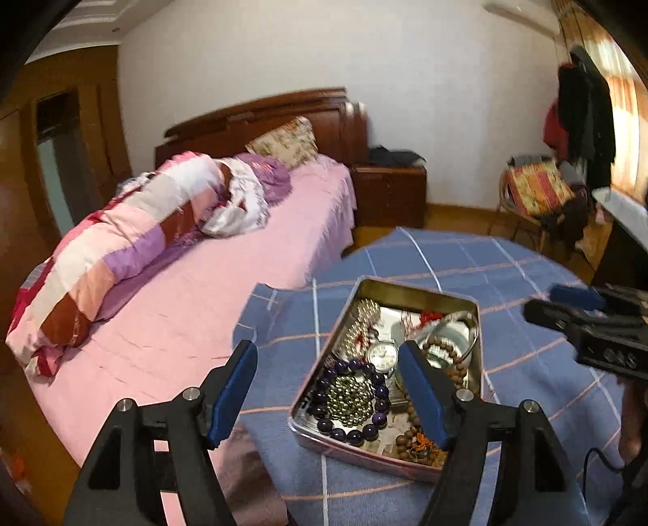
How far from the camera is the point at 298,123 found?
1499 mm

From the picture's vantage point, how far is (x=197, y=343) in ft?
1.54

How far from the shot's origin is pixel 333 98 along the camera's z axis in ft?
4.92

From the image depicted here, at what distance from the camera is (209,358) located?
1.442 ft

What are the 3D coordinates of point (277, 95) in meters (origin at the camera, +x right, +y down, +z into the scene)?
(-0.395, -1.474, 1.571)

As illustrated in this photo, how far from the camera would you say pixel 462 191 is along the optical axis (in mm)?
1868

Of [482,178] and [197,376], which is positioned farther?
[482,178]

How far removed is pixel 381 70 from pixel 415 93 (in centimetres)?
32.0

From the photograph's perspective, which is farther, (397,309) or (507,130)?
(507,130)

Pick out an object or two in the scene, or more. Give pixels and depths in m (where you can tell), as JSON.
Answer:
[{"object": "purple bead bracelet", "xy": [357, 428]}, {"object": "silver bangle", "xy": [466, 344]}, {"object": "wristwatch", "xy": [383, 354], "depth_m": 0.245}, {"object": "blue checked cloth", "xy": [506, 283], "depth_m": 0.328}, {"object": "open pink metal tin", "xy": [344, 315], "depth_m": 0.256}]

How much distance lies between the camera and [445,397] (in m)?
0.07

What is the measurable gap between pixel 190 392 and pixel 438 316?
0.28 metres

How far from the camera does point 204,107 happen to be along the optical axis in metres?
1.69

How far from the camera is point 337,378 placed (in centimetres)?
22.3

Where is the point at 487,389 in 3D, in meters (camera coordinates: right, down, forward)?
(0.172, 0.118, 0.207)

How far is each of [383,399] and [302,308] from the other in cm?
16.2

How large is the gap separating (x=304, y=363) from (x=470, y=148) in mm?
2181

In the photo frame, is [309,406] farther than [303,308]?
No
